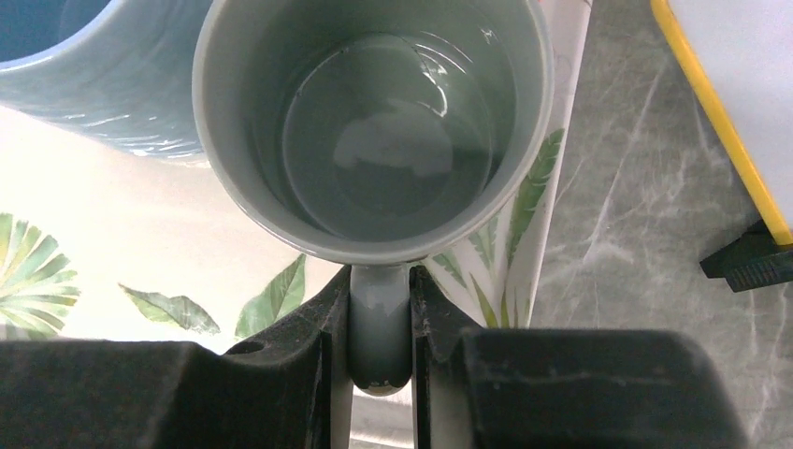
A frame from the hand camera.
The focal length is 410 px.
> Is the separation between the light blue mug located at (97,53) and the tool tip below 20 centimetres? Reply YES or NO.
YES.
> Is the separation between the grey-green mug located at (372,100) and the tool tip below 4 centimetres? Reply YES or NO.
NO.
